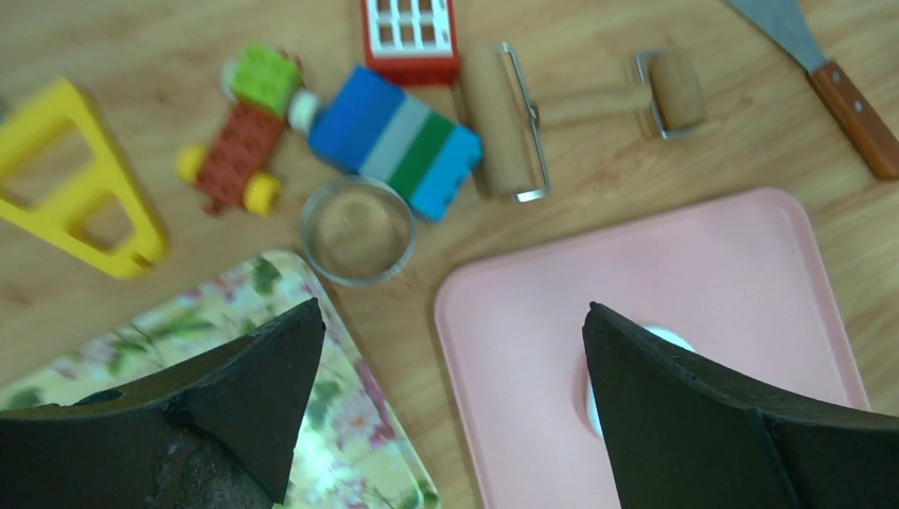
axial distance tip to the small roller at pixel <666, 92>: 23.6 centimetres.
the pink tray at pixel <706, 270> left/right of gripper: Right.
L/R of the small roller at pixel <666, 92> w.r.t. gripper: Right.
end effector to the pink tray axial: 13.6 centimetres.
